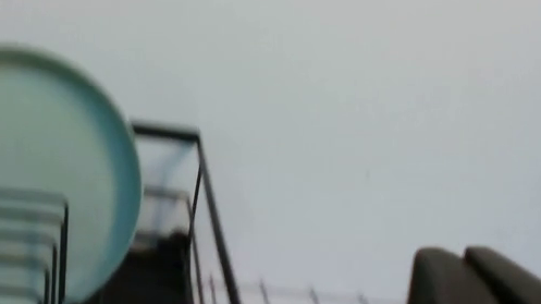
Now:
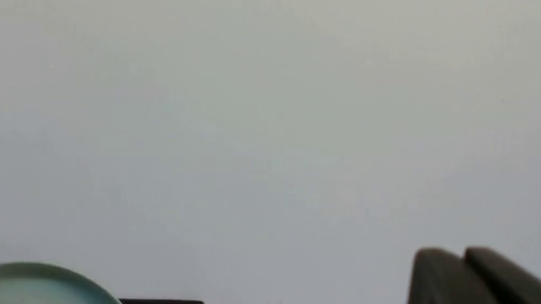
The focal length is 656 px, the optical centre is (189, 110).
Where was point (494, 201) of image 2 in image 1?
[506, 65]
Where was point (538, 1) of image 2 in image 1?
out of view
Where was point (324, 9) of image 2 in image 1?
out of view
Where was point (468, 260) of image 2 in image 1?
on the gripper
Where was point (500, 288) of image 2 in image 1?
on the gripper
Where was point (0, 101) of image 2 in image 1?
out of view
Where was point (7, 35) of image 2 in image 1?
out of view
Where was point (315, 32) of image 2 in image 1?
out of view
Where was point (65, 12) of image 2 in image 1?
out of view
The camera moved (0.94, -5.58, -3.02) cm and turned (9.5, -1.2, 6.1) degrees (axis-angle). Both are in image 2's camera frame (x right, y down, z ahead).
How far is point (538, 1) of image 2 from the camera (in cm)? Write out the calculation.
Match in image 1: out of view, so can't triangulate
Depth by eye ≈ 60.0 cm
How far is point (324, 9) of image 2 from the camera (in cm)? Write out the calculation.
Match in image 1: out of view, so can't triangulate
Depth by eye ≈ 58.6 cm
